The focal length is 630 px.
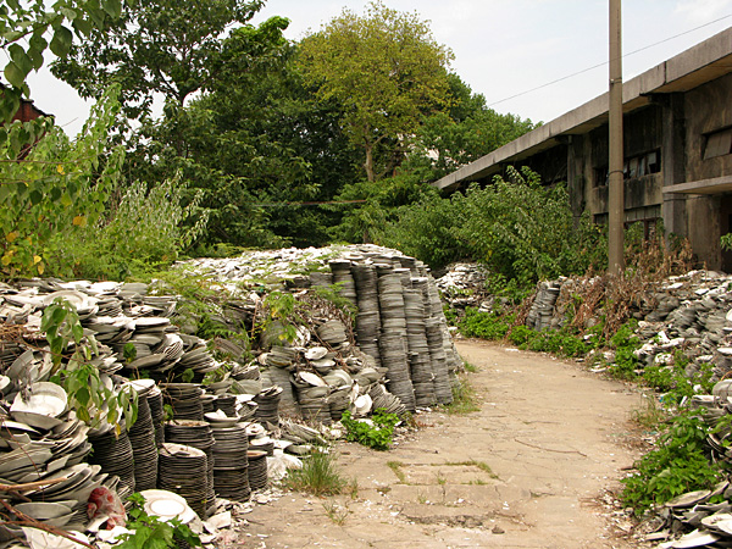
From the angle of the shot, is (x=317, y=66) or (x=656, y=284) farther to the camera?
(x=317, y=66)

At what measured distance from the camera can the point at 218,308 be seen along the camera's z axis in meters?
6.04

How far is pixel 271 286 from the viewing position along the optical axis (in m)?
6.81

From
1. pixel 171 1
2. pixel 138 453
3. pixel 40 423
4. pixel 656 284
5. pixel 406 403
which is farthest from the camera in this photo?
pixel 171 1

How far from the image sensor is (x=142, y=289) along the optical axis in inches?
202

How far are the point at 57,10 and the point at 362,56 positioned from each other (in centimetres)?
3091

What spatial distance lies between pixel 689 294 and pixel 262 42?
1137 centimetres

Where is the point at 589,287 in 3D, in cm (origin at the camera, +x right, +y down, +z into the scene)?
(454, 26, 1280)

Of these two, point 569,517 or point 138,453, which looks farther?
point 569,517

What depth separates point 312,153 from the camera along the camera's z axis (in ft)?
110

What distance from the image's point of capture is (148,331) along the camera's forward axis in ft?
14.1

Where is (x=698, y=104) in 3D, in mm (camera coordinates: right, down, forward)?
(6335, -3243, 12016)

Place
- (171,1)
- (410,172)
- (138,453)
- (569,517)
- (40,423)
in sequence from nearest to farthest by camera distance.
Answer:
(40,423)
(138,453)
(569,517)
(171,1)
(410,172)

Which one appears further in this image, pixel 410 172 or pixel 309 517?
pixel 410 172

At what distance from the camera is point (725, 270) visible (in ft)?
38.5

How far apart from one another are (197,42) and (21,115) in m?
4.56

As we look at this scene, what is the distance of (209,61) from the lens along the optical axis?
49.3 feet

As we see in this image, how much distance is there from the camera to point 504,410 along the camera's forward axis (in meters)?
7.92

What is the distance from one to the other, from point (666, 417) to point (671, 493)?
298 cm

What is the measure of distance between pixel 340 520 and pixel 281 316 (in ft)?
8.25

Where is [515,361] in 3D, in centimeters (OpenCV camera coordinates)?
(281, 164, 1185)

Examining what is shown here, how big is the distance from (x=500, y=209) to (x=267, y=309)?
11381 mm

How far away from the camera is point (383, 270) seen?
7766mm
